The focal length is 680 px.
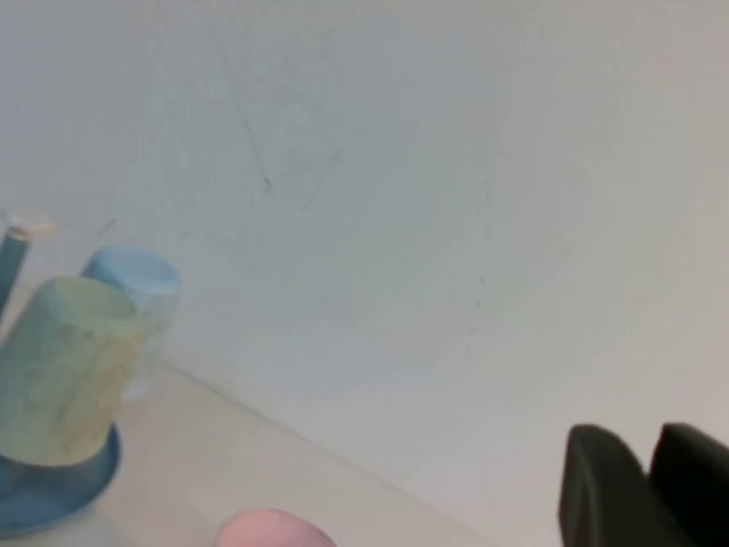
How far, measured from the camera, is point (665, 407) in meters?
0.578

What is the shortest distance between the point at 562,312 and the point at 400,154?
186mm

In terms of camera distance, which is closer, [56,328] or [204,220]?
[56,328]

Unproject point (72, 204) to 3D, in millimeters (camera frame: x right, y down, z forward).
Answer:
(-254, -70, 620)

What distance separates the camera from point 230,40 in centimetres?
54.8

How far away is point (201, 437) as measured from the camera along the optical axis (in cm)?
59.1

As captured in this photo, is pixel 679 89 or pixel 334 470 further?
pixel 334 470

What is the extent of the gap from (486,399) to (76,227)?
40.2 cm

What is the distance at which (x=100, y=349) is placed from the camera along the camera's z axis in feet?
1.221

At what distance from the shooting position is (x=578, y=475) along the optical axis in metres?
0.103

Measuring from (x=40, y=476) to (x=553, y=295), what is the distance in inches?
15.86

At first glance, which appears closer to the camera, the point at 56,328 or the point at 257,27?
the point at 56,328

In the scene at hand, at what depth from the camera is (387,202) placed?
1.854ft

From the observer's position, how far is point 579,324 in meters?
0.566

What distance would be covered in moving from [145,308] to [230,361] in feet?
0.687

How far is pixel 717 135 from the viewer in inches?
19.61

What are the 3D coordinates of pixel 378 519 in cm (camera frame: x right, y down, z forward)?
(2.1, 21.1, 61.2)

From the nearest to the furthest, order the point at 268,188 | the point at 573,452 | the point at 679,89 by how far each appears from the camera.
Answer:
1. the point at 573,452
2. the point at 679,89
3. the point at 268,188

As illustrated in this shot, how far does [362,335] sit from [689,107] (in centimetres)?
31.4

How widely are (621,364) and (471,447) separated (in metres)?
0.154

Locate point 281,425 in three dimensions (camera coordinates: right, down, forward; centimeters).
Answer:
(-7.0, 13.9, 66.1)

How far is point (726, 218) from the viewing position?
0.516 metres

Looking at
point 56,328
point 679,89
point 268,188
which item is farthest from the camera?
point 268,188
